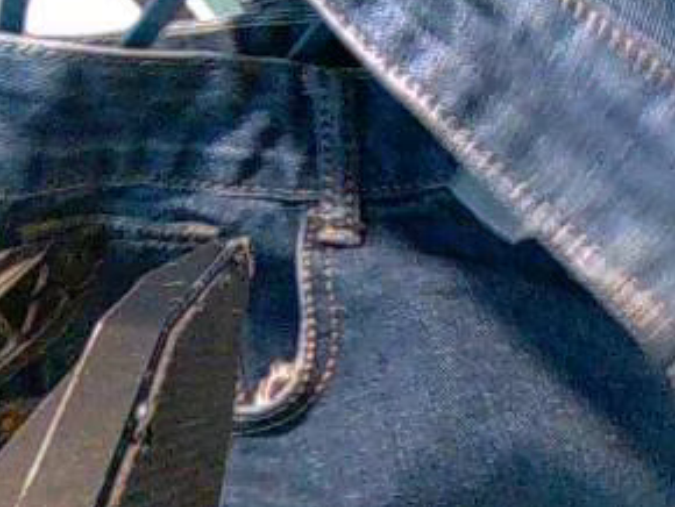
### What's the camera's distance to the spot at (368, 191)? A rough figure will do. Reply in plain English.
The distance between the lens and the spot at (368, 191) is 0.20 metres.

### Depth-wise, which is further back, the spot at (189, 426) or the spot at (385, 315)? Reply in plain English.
Out of the spot at (189, 426) and the spot at (385, 315), the one further from the camera is the spot at (385, 315).

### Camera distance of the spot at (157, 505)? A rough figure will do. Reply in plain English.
The spot at (157, 505) has a depth from the camera of 0.08 metres.

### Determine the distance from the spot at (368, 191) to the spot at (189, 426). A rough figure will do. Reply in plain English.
In the real scene, the spot at (368, 191) and the spot at (189, 426) are separated by 0.11 metres, point to point.

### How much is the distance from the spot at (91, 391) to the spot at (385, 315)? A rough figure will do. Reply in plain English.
Going straight from the spot at (91, 391) to the spot at (385, 315) covers 0.12 metres.

